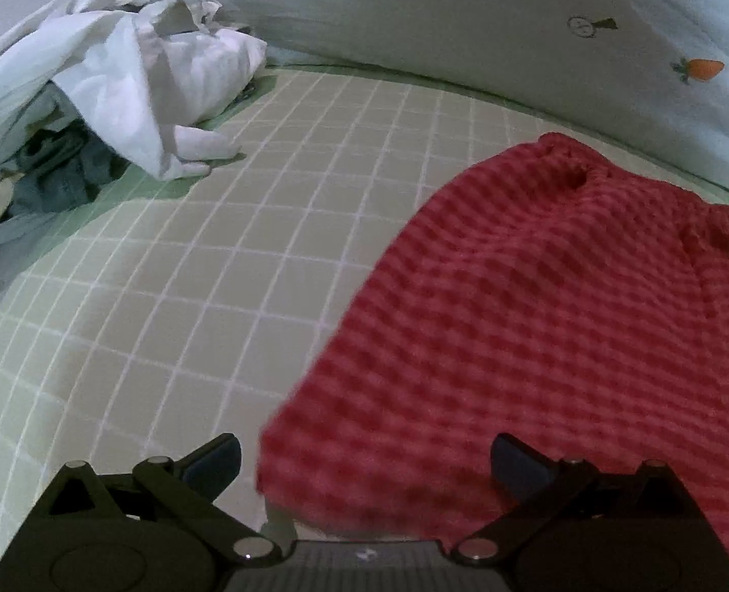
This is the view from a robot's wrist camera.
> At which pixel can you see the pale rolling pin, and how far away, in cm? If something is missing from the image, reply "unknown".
unknown
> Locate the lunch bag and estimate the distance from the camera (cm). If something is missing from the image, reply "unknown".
unknown
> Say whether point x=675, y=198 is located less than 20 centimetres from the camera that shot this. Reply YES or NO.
NO
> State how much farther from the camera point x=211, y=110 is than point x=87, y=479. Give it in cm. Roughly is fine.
30 centimetres
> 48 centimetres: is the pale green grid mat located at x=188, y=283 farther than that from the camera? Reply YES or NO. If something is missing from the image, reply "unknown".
NO
